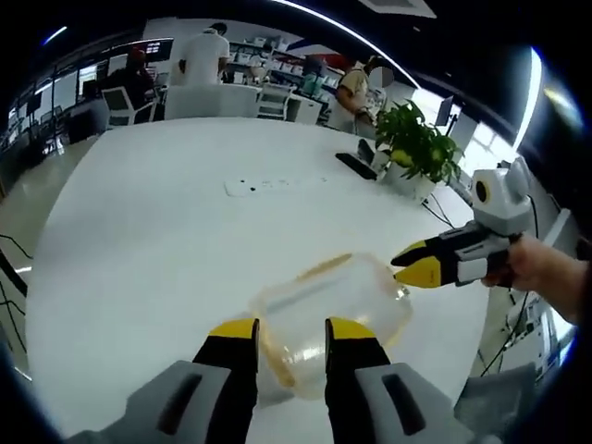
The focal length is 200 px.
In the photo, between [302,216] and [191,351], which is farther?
[302,216]

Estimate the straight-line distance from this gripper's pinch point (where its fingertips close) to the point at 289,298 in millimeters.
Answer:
123

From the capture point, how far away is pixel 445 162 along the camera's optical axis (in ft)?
1.620

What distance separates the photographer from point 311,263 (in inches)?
11.53

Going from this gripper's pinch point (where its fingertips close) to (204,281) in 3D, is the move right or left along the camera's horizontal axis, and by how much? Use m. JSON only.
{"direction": "left", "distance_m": 0.108}

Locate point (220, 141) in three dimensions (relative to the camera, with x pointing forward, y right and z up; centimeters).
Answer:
(52.7, -22.1, 26.6)

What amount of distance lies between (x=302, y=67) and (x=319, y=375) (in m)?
5.169

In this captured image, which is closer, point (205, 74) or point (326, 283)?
point (326, 283)

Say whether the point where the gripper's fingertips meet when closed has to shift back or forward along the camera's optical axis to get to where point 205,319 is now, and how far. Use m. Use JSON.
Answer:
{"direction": "forward", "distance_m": 0.064}

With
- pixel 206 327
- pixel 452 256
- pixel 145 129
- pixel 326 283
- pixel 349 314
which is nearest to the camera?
pixel 452 256

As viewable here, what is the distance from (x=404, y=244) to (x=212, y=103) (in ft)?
3.064

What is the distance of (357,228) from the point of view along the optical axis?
394 millimetres

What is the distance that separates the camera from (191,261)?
0.772 feet

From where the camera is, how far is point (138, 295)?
0.173 metres

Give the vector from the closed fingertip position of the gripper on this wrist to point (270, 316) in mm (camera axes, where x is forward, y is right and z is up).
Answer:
(91, -24, -53)

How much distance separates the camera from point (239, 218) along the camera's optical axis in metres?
0.317

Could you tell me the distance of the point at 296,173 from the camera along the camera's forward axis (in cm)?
49.0

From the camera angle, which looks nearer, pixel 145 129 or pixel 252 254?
pixel 252 254

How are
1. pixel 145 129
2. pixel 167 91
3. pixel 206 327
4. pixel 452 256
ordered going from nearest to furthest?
pixel 452 256 < pixel 206 327 < pixel 145 129 < pixel 167 91

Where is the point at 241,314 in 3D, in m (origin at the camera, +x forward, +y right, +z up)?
(0.208, -0.060, -0.099)

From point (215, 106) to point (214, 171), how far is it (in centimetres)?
57.8

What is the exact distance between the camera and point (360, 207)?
0.461 m

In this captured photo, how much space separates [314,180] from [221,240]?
0.996 feet

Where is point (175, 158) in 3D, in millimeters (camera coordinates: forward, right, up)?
(401, -293, 176)

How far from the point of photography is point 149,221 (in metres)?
0.254

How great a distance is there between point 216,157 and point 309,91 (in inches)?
175.87

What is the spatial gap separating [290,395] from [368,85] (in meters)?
1.735
